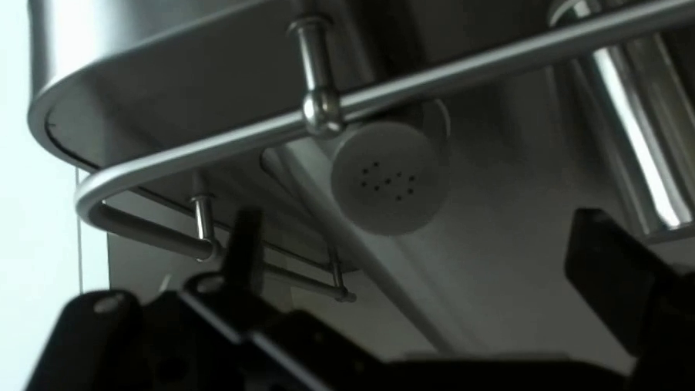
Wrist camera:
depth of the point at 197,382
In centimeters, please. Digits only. 11.6
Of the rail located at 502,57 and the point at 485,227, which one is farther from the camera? point at 485,227
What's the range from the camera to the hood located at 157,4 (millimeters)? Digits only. 168
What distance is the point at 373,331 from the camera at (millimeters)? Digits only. 626
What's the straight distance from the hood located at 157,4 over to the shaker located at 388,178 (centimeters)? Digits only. 8.9
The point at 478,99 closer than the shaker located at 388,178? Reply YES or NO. NO
